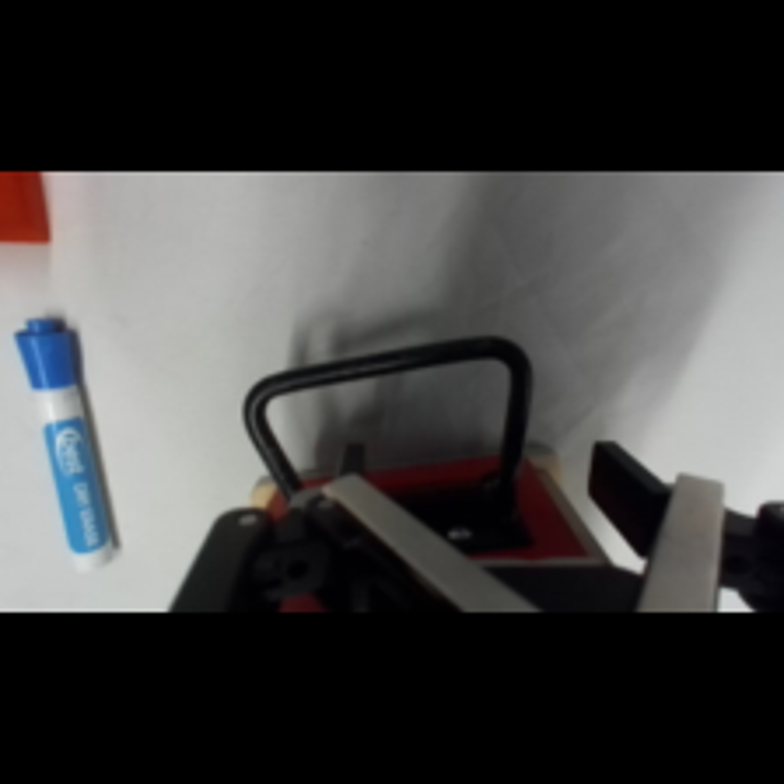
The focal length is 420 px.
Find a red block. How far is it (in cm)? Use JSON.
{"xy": [22, 208], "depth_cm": 16.4}
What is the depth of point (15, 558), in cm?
22.5
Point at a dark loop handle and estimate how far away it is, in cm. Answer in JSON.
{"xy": [519, 379], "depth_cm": 15.3}
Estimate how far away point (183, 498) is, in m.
0.216
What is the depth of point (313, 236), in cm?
17.9
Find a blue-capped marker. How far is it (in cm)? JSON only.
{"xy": [47, 348], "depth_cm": 17.8}
